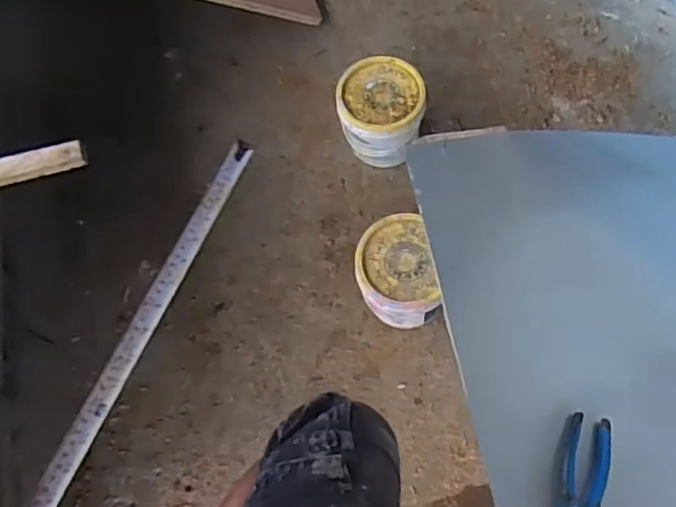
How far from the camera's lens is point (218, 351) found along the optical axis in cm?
142.7

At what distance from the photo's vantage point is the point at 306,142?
1.585 meters

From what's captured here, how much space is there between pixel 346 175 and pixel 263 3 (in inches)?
19.23

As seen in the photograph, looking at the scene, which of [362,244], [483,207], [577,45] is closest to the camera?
[483,207]

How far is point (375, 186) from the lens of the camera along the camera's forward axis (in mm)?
1537

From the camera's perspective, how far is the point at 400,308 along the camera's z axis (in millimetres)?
1249

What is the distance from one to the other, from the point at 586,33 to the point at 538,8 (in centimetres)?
15.6

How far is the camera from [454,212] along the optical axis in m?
0.923

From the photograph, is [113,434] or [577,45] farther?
[577,45]

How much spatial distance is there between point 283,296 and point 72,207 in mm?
536

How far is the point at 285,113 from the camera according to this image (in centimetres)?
162.4

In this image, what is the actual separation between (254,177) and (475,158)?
2.383 ft

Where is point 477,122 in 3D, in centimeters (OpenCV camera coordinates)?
(36.5, -33.9, 156.0)

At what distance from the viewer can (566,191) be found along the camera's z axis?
105.4cm

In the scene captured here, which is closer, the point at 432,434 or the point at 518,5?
the point at 432,434

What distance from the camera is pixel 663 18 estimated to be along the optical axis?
1.612m

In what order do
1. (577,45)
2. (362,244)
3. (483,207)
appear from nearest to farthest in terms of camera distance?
(483,207), (362,244), (577,45)

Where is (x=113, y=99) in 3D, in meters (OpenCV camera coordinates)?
(-0.536, -0.379, 1.596)

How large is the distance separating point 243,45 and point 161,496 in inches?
43.29

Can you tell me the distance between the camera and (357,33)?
169.1 cm

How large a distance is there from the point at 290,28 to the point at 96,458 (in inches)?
44.77

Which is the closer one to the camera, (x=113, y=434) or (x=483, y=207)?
(x=483, y=207)

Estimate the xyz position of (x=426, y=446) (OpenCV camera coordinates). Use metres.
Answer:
(0.192, 0.400, 1.306)
